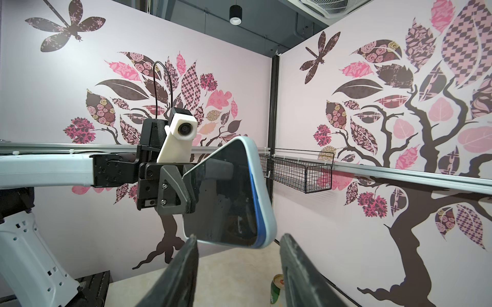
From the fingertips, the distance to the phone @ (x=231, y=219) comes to 3.8 centimetres.
